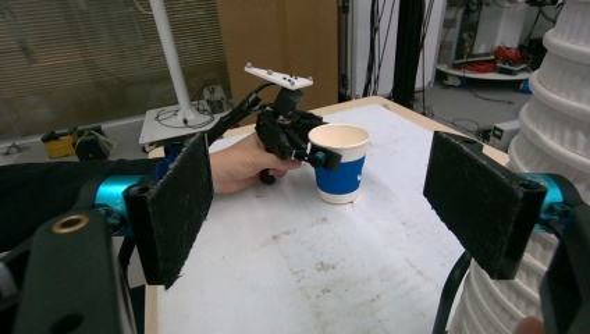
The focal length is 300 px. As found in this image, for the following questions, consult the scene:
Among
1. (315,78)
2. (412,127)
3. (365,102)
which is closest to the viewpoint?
(412,127)

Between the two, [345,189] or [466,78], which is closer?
[345,189]

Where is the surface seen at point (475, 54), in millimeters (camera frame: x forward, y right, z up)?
(2967, 1793, 1115)

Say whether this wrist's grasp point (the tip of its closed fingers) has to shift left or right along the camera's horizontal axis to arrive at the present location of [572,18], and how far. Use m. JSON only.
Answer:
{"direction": "right", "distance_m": 0.075}

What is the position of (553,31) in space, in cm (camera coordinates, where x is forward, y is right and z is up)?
(10.0, 8.6, 4.5)

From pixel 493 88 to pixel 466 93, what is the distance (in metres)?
0.316

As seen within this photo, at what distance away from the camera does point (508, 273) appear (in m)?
0.080

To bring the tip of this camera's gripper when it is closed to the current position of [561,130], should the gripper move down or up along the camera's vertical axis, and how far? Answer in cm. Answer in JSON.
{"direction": "up", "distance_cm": 2.0}

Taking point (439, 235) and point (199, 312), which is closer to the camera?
point (199, 312)

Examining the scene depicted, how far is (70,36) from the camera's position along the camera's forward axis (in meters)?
2.020

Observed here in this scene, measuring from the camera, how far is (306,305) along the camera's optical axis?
0.293 m

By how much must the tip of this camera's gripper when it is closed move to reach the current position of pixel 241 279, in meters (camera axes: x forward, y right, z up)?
(0.214, -0.066, -0.112)

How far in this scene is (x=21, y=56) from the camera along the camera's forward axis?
2.002m

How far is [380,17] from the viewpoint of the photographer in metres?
1.374

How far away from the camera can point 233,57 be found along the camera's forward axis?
6.037 feet

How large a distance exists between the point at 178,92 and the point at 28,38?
103.3 centimetres

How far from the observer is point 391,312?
0.915 ft

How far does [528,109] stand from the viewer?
0.112 meters

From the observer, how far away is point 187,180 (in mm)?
89

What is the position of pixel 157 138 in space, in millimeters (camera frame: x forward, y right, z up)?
(1897, -857, 183)

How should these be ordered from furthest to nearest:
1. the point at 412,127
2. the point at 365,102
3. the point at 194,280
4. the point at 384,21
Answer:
1. the point at 384,21
2. the point at 365,102
3. the point at 412,127
4. the point at 194,280

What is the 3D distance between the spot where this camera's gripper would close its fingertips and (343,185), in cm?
29.6

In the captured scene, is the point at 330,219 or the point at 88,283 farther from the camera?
the point at 330,219

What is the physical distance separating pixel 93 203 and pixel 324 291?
0.267m

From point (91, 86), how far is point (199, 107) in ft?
2.568

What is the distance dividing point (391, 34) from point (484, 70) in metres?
1.713

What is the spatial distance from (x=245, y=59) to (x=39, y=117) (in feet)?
5.269
